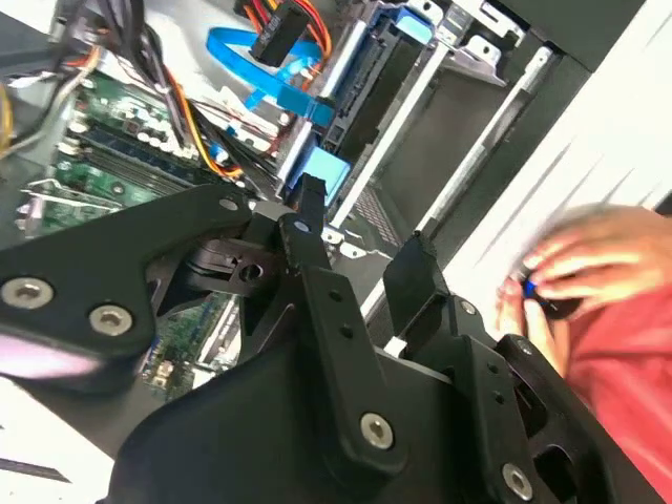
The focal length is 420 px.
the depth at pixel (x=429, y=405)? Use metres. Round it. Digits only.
0.08
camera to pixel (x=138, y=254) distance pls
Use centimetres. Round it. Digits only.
8
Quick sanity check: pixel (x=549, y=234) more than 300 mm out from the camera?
Yep
